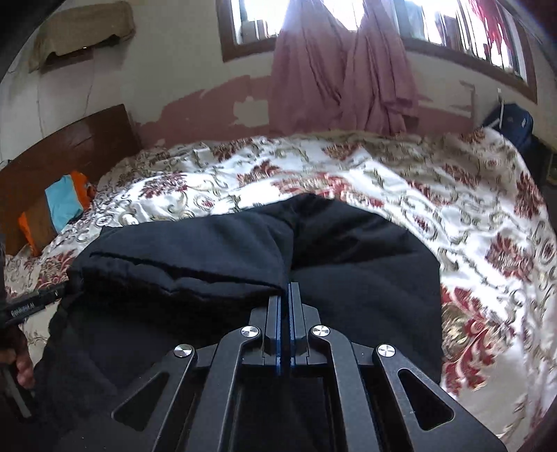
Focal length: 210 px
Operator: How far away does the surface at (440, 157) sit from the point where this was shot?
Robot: Around 0.598 m.
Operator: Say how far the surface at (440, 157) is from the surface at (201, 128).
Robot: roughly 1.236 m
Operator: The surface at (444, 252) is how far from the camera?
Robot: It's roughly 0.277 m from the lens.
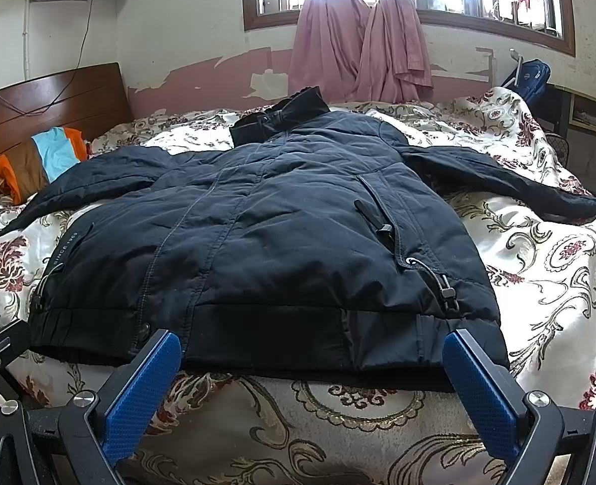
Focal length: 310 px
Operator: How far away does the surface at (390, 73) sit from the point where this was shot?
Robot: Around 1.233 m.
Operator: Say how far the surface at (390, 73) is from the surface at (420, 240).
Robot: roughly 1.290 m
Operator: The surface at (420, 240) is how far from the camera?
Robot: It's roughly 0.259 m from the lens.
